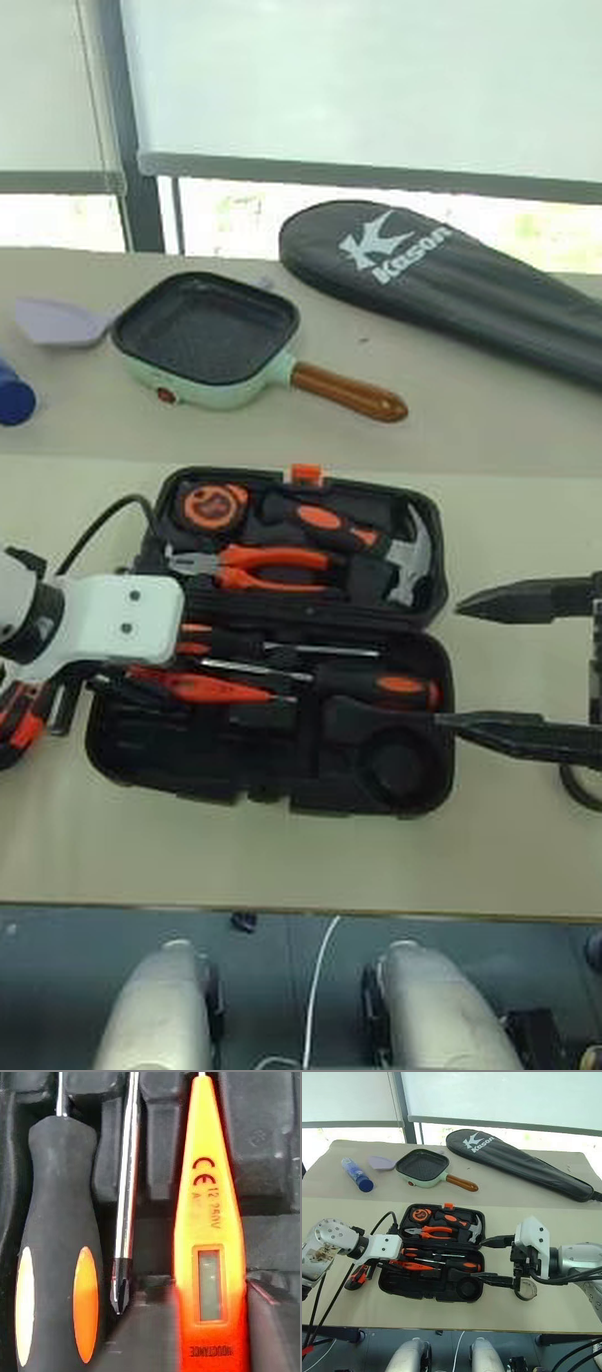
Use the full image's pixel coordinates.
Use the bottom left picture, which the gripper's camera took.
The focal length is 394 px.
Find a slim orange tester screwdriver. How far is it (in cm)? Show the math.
Pixel: (204, 1211)
Endpoints: (174, 1282), (246, 1282)
Size in pixels = 246 - 174 = 72 px
Actual size ~ 1.6 cm
Depth = focal length * actual size / size in pixels = 394 * 1.6 / 72 = 8.8 cm
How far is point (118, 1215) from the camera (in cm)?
10.8
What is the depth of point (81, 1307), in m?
0.103
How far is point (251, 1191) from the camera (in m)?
0.107
